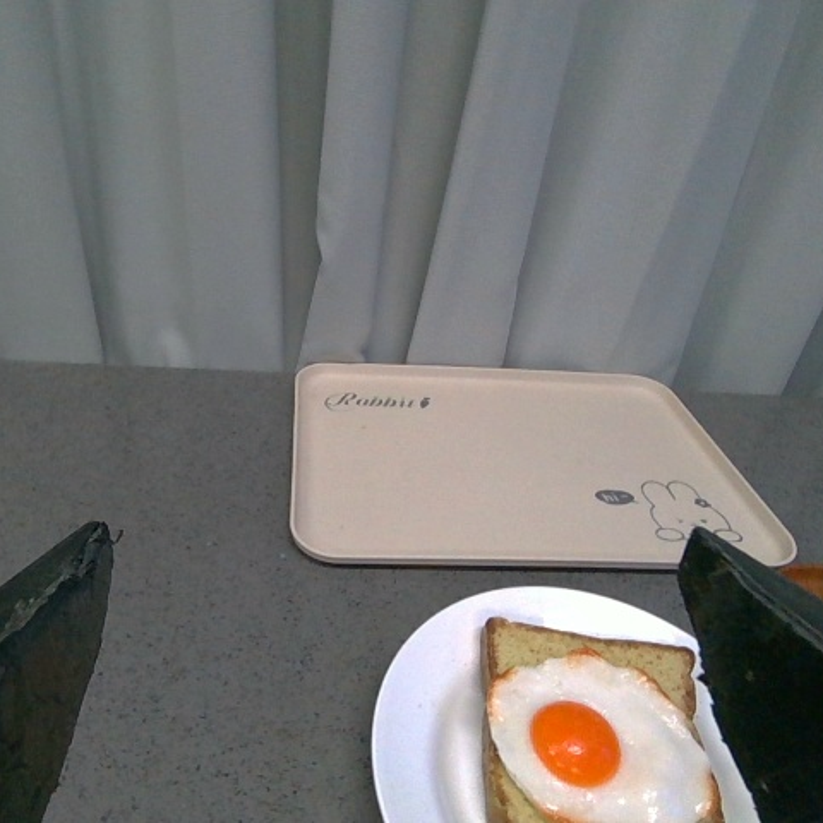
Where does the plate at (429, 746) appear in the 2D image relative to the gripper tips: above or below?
Below.
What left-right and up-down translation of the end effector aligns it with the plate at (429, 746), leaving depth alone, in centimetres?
Right: 4.2 centimetres / down: 24.8 centimetres.
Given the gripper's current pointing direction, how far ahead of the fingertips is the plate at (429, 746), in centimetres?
13.7 centimetres.
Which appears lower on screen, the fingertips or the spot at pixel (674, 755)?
The spot at pixel (674, 755).
